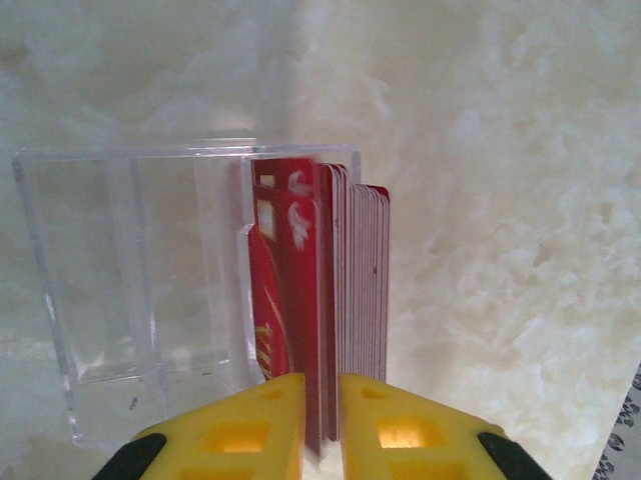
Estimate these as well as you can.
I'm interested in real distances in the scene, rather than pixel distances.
<question>Can you measure pixel x=78, y=83 to pixel x=491, y=256? Tell me briefly.</question>
<answer>About 8 inches.</answer>
<question>How far are pixel x=205, y=337 and pixel x=534, y=107 from each other? Tell me briefly.</question>
<answer>Best guess: 8 inches.</answer>
<question>distance camera pixel x=475, y=213
Tell me briefly.</question>
<answer>Somewhere near 8 inches.</answer>
